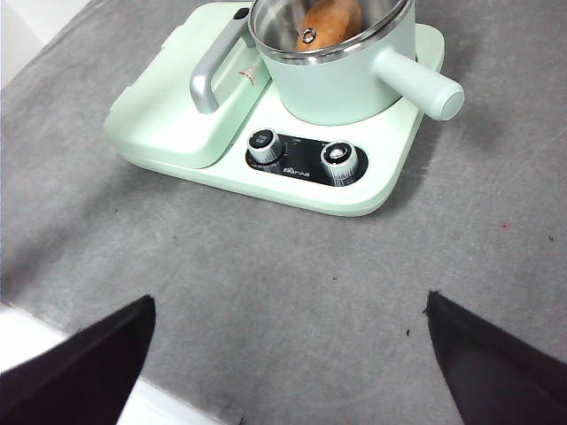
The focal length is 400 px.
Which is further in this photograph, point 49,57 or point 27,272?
point 49,57

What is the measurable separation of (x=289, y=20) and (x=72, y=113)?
0.457 m

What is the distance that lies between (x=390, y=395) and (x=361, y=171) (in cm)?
19.5

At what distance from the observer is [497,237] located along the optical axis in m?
0.366

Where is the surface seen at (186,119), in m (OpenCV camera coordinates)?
(-0.115, -0.101, 0.442)

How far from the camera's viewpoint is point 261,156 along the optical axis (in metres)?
0.410

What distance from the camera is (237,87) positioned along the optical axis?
453 mm

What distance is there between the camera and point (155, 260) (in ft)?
1.509

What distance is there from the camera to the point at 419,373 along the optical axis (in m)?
0.323

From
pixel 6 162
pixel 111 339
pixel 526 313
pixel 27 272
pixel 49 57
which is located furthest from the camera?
pixel 49 57

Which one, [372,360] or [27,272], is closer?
[372,360]

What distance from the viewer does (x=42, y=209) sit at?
565 mm

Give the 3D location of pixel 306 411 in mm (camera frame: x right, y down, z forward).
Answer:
(13, 165, 331)

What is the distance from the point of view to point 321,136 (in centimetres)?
42.1

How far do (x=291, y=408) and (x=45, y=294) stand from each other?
0.331 m

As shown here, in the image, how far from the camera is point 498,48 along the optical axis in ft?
1.618

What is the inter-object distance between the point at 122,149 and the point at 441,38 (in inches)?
15.42
